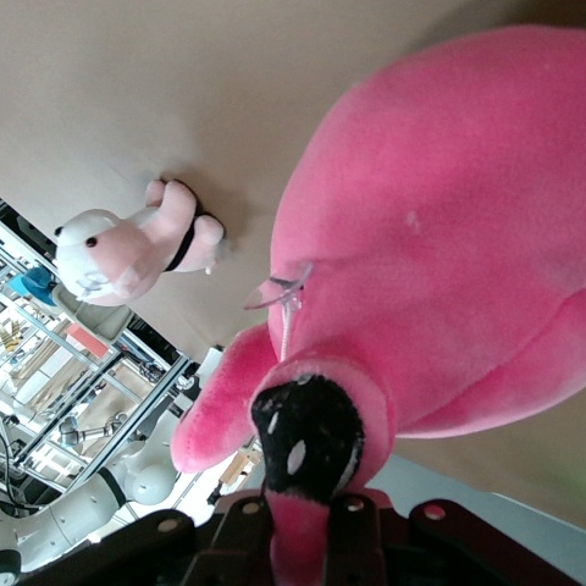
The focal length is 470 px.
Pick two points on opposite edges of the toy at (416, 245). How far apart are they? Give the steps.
True size ≈ 14.2 cm
Edge pixels: (326, 117), (535, 413)
Size in pixels = √((535 - 326)² + (413 - 117)²) = 362 px
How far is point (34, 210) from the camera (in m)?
1.312
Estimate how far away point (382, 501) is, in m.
0.125
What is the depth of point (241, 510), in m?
0.115
